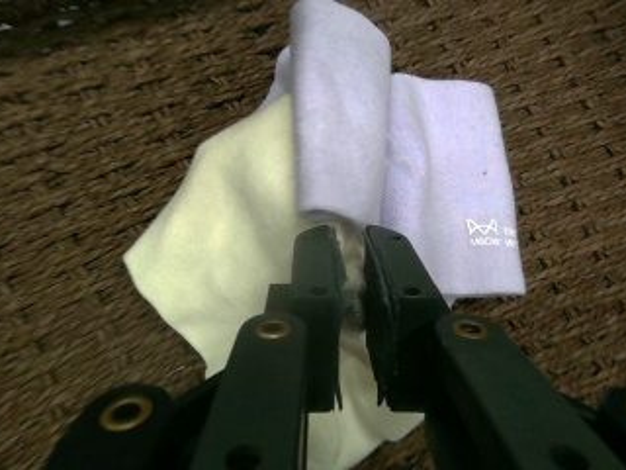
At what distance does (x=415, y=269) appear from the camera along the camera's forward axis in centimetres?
8.8

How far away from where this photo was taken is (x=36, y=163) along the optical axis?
6.06 inches

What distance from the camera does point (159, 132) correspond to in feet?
0.540

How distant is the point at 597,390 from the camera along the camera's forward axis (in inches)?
6.99

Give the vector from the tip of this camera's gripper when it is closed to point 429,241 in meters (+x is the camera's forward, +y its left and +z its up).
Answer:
(0.039, -0.033, 0.005)

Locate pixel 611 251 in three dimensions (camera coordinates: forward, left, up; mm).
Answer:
(188, -132, -7)

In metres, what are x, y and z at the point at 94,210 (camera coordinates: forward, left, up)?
(0.157, 0.082, 0.009)

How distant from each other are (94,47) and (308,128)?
118 millimetres

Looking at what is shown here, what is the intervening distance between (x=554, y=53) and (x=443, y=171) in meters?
0.097

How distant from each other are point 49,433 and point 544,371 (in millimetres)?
190

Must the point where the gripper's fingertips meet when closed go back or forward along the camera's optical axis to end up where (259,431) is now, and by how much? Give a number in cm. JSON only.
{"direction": "back", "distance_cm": 6.1}

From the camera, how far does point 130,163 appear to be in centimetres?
16.1

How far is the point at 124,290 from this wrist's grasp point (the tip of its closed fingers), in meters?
0.089

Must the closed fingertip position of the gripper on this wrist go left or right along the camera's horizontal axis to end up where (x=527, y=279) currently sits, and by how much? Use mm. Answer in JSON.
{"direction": "right", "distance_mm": 83}

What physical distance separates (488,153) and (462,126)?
0.048 ft

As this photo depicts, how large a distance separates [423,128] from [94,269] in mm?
132

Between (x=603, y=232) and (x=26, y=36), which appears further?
(x=603, y=232)

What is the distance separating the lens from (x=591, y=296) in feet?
0.602

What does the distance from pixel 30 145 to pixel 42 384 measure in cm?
8.7

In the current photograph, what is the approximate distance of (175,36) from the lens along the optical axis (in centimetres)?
17.1

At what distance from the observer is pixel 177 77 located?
0.169m

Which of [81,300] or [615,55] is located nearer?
[81,300]

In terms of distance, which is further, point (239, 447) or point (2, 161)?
point (2, 161)

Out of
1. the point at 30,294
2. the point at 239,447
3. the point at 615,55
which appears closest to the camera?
the point at 239,447

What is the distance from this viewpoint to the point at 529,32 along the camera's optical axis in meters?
0.198

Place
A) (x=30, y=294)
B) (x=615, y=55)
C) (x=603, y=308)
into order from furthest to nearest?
(x=615, y=55), (x=603, y=308), (x=30, y=294)

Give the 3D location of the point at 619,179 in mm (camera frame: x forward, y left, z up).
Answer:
(196, -141, 26)
